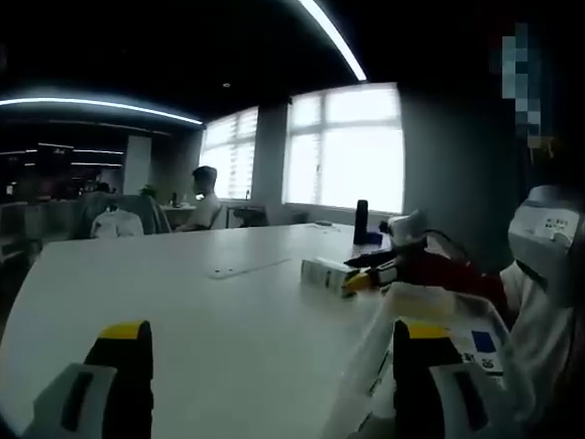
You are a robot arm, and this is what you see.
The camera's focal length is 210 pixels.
From this vantage point, how far off is the spot at [275, 244]? Reply in plain English. -> 88.1 cm from the camera.
how far away is the spot at [352, 179] from the camera in this shot
Reply in plain English. -> Maybe 265.0 cm.
Is the spot at [274, 209] set back farther from the camera than the spot at [396, 179]? -> Yes.
Compute the depth of the spot at [445, 267] in camera coordinates. Reply in plain English. -> I'd estimate 34.2 cm.
Would the spot at [290, 238] be farther from the viewpoint than the spot at [448, 283]? -> Yes.
In three-dimensional space, how far apart are the spot at [275, 244] and the spot at [290, 238]? Reply in plain English. -> Roughly 19.5 cm in a straight line.
How much is the distance from the spot at [396, 179] to the spot at [352, 179]? Reply in plain English. -> roughly 58.3 cm
